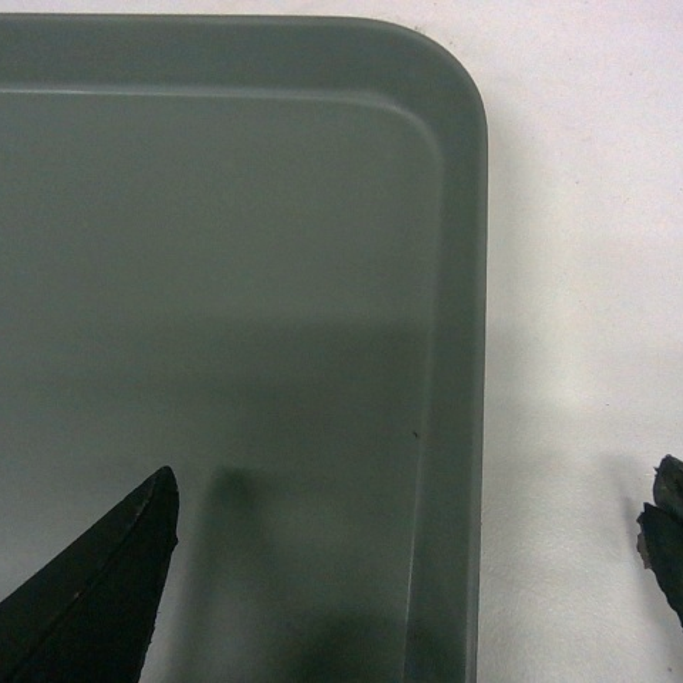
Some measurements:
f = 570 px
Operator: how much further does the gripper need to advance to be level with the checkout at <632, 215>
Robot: approximately 5.7 centimetres
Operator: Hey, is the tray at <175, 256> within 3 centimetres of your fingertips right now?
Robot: no
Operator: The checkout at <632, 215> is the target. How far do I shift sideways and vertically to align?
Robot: right: 5.5 centimetres, then up: 3.1 centimetres
